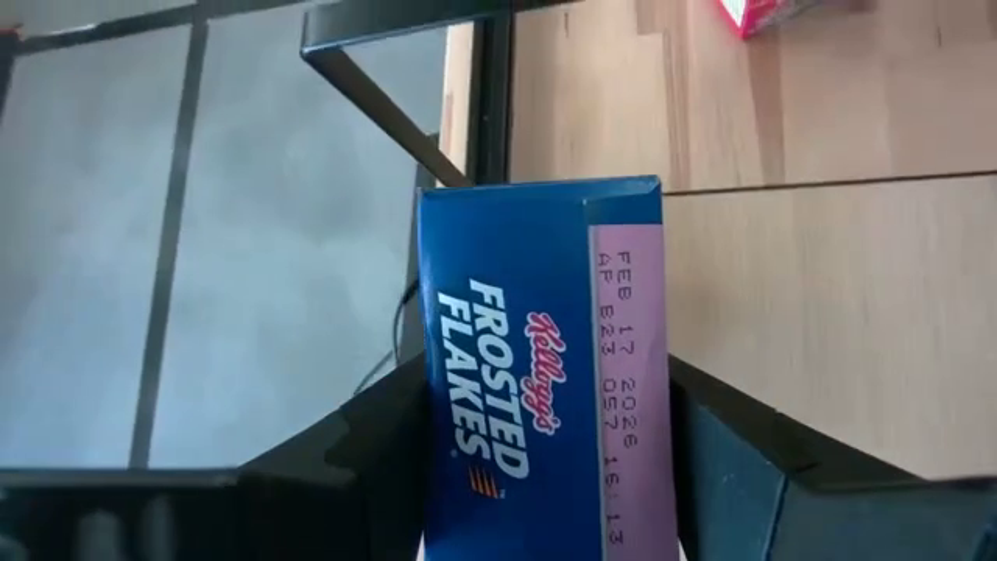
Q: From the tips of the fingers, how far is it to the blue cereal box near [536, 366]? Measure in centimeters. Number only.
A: 3.1
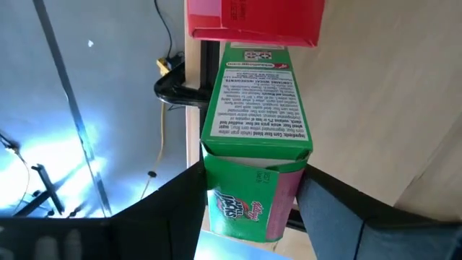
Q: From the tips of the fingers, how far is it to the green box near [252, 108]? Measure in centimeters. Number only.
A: 3.1
